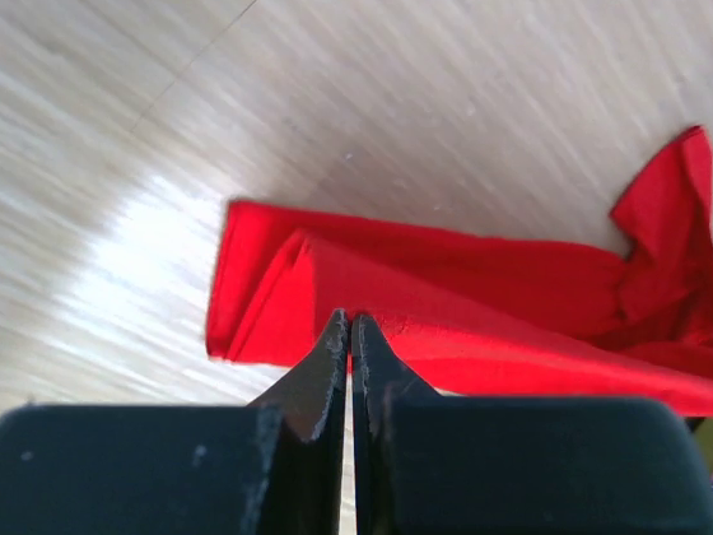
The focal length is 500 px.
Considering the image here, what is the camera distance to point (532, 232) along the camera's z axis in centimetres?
41.5

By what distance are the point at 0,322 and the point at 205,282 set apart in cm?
11.3

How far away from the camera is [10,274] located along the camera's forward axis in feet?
0.900

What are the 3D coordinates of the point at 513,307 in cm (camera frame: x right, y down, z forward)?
(13.2, 3.4, 41.8)

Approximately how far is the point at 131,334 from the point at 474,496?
1.046 ft

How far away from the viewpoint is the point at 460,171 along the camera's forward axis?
1.203ft

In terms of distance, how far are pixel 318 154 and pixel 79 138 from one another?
13.5 centimetres

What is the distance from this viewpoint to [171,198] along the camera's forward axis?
0.293 meters

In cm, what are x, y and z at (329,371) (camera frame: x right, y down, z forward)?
(-0.5, 2.0, 9.8)

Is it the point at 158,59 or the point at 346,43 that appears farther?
the point at 346,43

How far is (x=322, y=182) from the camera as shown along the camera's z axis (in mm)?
327

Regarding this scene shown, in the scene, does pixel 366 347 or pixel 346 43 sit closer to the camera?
pixel 366 347

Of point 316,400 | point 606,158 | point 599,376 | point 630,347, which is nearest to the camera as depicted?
point 316,400

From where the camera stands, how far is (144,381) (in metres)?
0.326

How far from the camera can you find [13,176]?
0.259m

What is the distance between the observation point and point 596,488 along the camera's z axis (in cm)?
3.1

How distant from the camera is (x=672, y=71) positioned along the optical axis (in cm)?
41.7

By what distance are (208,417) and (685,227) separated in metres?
0.527

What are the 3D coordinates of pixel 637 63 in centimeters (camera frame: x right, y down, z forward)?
(22.9, -16.7, 39.8)

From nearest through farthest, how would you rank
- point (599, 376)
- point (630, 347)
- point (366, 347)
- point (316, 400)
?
1. point (316, 400)
2. point (366, 347)
3. point (599, 376)
4. point (630, 347)

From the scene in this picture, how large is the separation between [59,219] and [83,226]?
0.012 m

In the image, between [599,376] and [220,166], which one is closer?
[220,166]

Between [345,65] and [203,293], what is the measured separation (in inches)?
6.65
